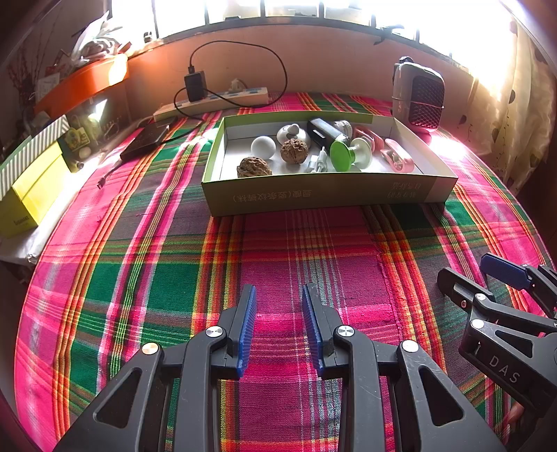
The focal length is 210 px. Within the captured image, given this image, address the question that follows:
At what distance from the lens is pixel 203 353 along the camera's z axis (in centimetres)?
6.4

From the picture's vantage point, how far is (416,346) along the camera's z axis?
0.061 metres

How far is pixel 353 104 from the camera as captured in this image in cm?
39.7

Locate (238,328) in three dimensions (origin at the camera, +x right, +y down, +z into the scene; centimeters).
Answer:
(-1.6, 3.7, 7.9)

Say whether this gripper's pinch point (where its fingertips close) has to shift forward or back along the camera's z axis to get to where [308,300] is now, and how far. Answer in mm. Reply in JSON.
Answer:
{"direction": "back", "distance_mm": 30}

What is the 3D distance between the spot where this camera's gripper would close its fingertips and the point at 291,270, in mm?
17

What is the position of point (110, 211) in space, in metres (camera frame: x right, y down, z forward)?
(-0.189, -0.028, 0.187)

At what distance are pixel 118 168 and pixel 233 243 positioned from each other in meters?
0.253

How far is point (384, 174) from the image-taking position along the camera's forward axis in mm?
148

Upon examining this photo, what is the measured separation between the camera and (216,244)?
15.4cm

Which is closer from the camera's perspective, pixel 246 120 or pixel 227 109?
pixel 246 120

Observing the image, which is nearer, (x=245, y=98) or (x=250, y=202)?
(x=250, y=202)

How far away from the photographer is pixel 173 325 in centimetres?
11.4

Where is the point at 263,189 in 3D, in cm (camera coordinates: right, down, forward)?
(-1.1, -3.4, 15.2)

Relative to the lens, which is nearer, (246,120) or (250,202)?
(250,202)

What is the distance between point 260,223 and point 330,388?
125mm

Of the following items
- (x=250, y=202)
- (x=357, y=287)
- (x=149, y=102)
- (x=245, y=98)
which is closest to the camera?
(x=357, y=287)

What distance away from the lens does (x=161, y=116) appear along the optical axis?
35.9 cm

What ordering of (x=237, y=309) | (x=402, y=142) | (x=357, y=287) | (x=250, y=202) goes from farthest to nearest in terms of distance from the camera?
(x=402, y=142)
(x=250, y=202)
(x=357, y=287)
(x=237, y=309)

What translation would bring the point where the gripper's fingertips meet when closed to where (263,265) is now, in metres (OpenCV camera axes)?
(-0.010, -0.016, 0.012)

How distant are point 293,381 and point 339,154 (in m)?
0.190

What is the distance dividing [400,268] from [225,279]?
0.404 ft

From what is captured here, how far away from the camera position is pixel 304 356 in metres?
0.104

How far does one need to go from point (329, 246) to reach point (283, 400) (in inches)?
4.15

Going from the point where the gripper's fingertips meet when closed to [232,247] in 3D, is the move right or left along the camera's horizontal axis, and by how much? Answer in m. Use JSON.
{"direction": "left", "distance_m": 0.033}

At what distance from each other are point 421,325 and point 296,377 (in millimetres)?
85

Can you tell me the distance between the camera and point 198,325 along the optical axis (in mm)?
116
